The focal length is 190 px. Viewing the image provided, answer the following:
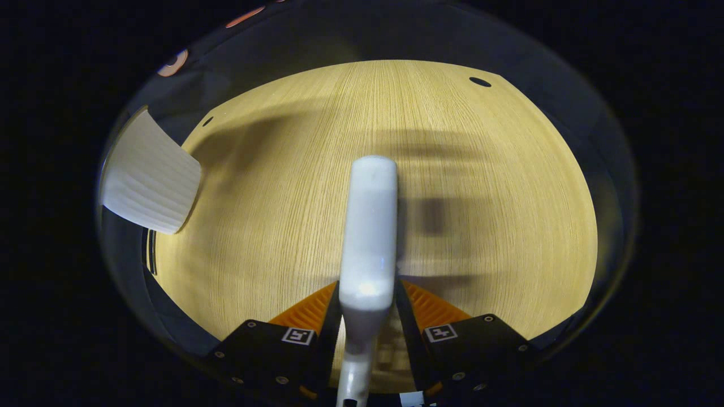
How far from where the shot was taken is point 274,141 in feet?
0.658

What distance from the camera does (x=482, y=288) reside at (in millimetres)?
114

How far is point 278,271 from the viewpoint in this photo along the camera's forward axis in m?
0.141

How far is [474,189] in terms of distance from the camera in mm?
144

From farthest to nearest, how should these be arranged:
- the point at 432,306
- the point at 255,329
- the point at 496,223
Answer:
the point at 496,223 → the point at 432,306 → the point at 255,329

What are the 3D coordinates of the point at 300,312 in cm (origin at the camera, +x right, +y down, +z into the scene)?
(-3.8, 7.1, 8.7)

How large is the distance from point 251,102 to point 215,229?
0.322m

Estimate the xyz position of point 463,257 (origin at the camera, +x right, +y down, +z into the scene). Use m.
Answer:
(0.081, 0.046, 0.126)

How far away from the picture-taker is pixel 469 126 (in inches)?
6.71

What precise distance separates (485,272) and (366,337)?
112 mm

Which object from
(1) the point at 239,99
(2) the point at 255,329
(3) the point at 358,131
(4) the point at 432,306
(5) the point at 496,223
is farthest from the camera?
(1) the point at 239,99

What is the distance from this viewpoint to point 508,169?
145 millimetres

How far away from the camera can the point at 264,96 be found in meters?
0.272

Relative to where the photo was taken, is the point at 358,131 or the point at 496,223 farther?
the point at 358,131

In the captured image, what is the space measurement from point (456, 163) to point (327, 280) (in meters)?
0.168

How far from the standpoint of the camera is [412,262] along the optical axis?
0.132 m

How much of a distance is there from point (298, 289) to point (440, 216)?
139 millimetres

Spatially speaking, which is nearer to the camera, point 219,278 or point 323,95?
point 219,278

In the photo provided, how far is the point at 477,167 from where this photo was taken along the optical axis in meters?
0.152

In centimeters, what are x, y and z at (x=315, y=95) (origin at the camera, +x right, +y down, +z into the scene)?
(-7.8, -20.8, 23.3)

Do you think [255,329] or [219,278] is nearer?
[255,329]

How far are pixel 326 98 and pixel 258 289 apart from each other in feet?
0.963
